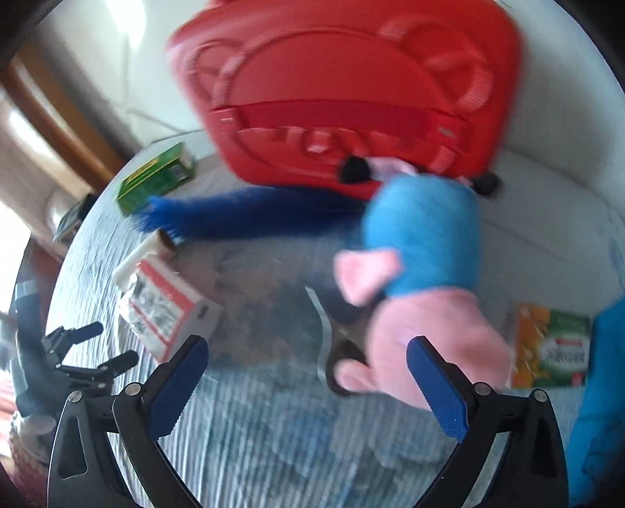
In the real scene, point x=237, y=167 and point x=470, y=135 are separated by 0.224 metres, point to point.
The estimated depth of point x=237, y=167 from the camera is 0.239 metres.
A string stretched from point x=468, y=138 to point x=415, y=285 would measure 0.111 metres.
Seen from the camera, point x=398, y=84 lies at a depth of 0.108 metres.
The camera sees point x=415, y=285 at a depth of 0.136 metres.
Seen from the camera, of point x=236, y=267 and point x=468, y=138 the further one is point x=236, y=267.
Point x=338, y=92 is at a depth of 0.130 metres.
Point x=470, y=135 is at a depth of 0.117 metres.
